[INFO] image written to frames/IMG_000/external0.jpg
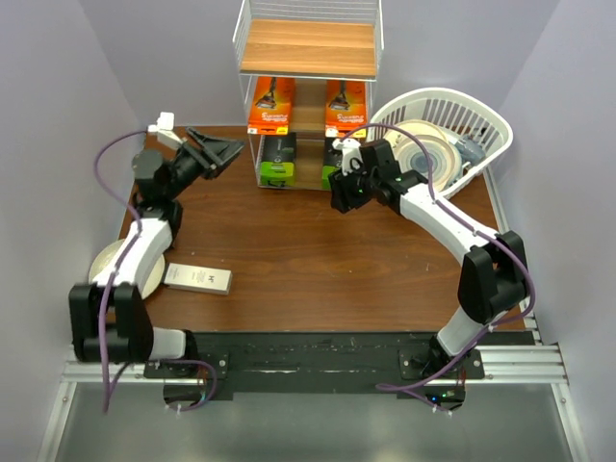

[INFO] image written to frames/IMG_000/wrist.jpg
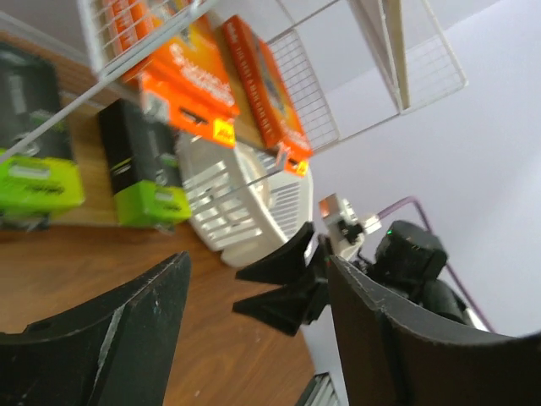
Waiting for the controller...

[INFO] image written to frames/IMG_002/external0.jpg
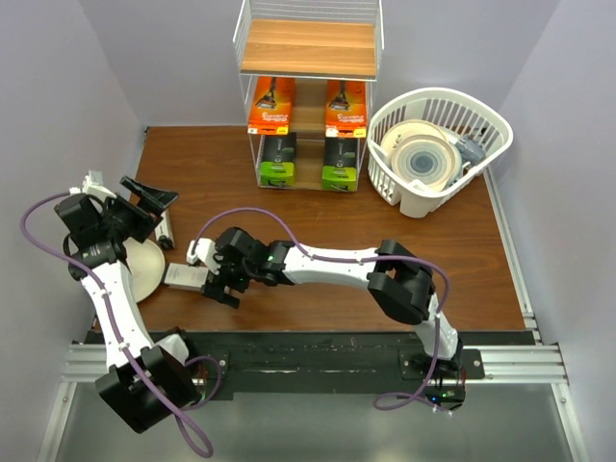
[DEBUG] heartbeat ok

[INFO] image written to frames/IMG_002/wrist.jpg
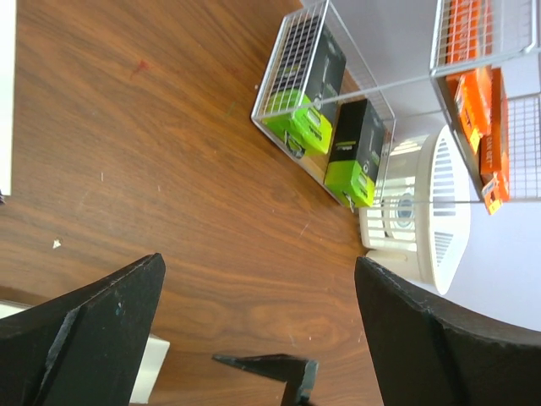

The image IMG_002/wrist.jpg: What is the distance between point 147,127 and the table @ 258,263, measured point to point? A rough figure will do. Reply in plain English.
Around 9 inches, point to point.

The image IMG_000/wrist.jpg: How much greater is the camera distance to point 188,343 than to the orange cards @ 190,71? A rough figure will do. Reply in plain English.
11 inches, approximately.

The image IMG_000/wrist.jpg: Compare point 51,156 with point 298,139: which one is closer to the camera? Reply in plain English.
point 51,156

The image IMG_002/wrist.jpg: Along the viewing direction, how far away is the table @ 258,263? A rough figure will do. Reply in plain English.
19 inches, roughly.

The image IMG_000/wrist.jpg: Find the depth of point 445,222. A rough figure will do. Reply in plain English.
About 31 inches from the camera.

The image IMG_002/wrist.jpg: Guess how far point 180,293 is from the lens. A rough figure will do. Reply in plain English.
Approximately 15 inches.

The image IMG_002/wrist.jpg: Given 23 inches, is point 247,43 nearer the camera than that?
yes

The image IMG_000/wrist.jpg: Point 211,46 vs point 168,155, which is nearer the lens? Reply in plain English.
Point 211,46, it seems.

